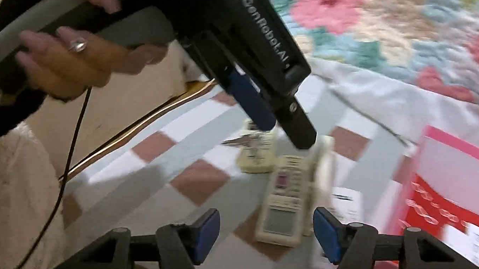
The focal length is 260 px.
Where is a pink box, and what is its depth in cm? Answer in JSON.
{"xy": [457, 168], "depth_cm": 28.4}
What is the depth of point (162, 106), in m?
0.540
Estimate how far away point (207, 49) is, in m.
0.174
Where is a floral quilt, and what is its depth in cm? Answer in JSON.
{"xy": [437, 1], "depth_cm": 26.4}
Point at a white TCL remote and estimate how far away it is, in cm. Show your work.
Position in the image: (281, 221)
Endpoints: (265, 196), (306, 203)
Span in the image = √((306 - 265)² + (203 - 196)²) = 42 px
Actual span ≈ 5.2 cm
Distance from the camera = focal length × actual span / span in the image = 260 × 5.2 / 42 = 32.2 cm
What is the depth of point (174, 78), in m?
0.547
